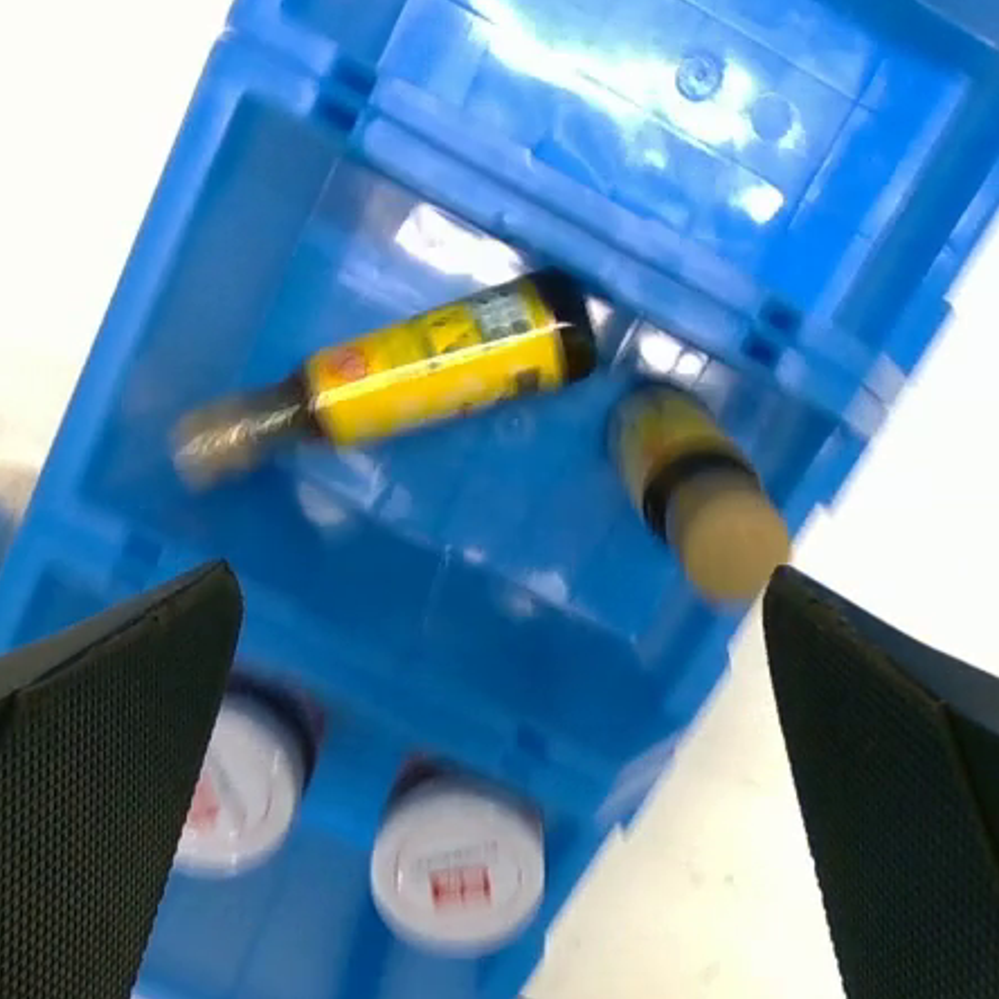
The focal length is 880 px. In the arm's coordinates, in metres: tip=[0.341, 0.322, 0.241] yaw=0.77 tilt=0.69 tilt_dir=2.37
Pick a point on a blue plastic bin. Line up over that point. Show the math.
Blue plastic bin: at (768, 133)
Spot straight below the gripper: (533, 419)
Offset right in the image ≈ 0.089 m
Offset up in the image ≈ 0.112 m
Image right, in the arm's axes = (cos(yaw), sin(yaw)) = (cos(0.77), sin(0.77)) = (0.718, 0.696)
Image up, in the arm's axes = (-sin(yaw), cos(yaw)) = (-0.696, 0.718)
Move = offset right · image right + offset up · image up = 0.089 · (0.718, 0.696) + 0.112 · (-0.696, 0.718) = (-0.014, 0.142) m
Goal = tip + move = (0.341, 0.322) + (-0.014, 0.142) = (0.327, 0.464) m
Length of the move = √((-0.014)² + 0.142²) = 0.143 m
Lined up already (within 0.02 m)? 0.143 ≥ 0.02, so no
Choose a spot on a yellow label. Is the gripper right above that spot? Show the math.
Yellow label: at (482, 349)
Spot straight below the gripper: (533, 419)
Offset right in the image ≈ -0.017 m
Offset up in the image ≈ 0.031 m
Image right, in the arm's axes = (cos(yaw), sin(yaw)) = (cos(0.77), sin(0.77)) = (0.718, 0.696)
Image up, in the arm's axes = (-sin(yaw), cos(yaw)) = (-0.696, 0.718)
Move = offset right · image right + offset up · image up = -0.017 · (0.718, 0.696) + 0.031 · (-0.696, 0.718) = (-0.034, 0.010) m
Goal = tip + move = (0.341, 0.322) + (-0.034, 0.010) = (0.307, 0.332) m
Length of the move = √((-0.034)² + 0.010²) = 0.035 m
Lined up (within 0.02 m)? 0.035 ≥ 0.02, so no
